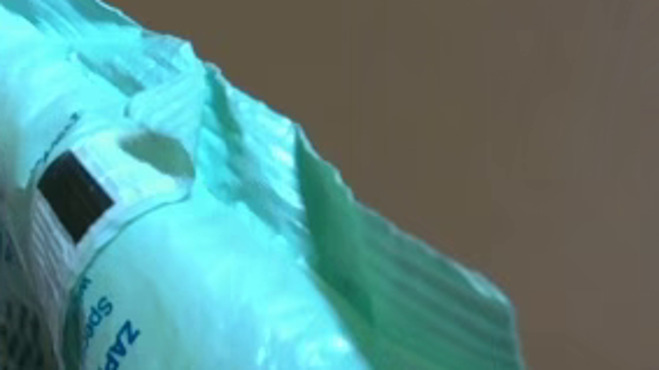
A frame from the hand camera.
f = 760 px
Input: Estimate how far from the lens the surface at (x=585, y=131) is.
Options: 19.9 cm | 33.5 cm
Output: 33.5 cm
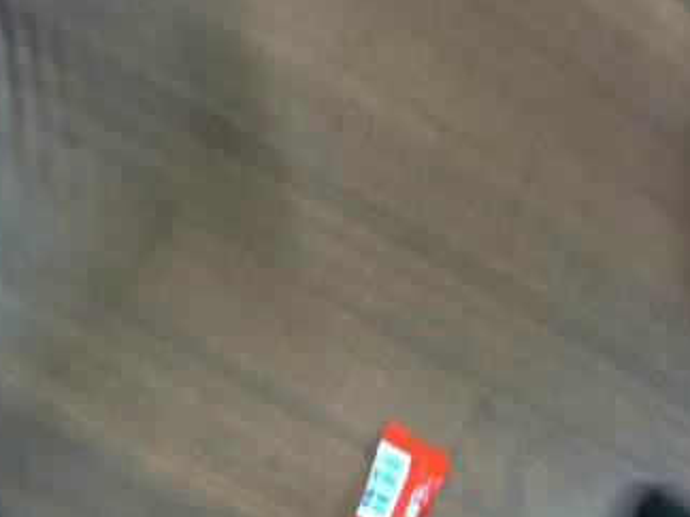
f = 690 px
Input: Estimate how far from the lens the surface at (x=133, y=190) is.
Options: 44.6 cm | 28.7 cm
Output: 28.7 cm
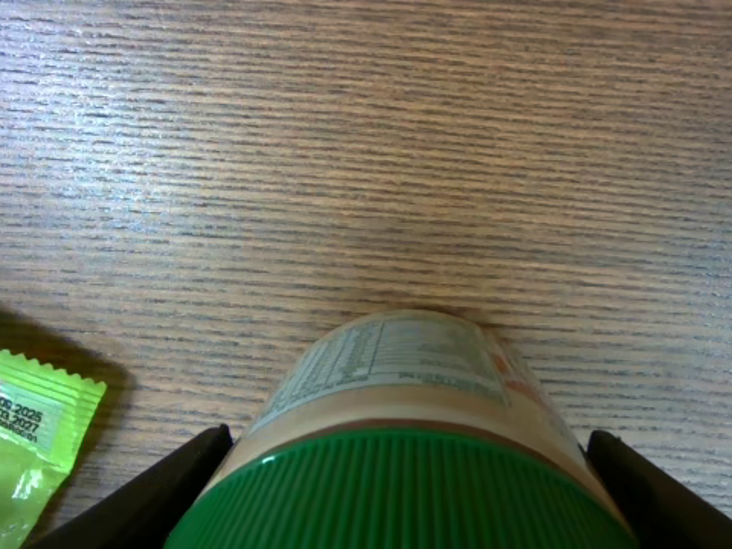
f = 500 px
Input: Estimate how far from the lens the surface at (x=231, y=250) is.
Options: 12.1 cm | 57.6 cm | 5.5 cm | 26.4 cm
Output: 12.1 cm
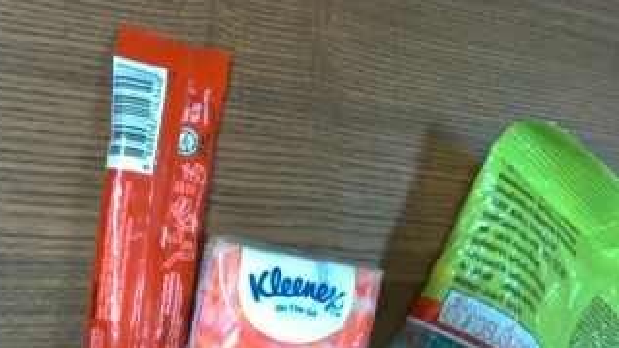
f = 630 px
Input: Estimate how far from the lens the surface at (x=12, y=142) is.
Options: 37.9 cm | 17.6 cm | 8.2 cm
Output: 17.6 cm
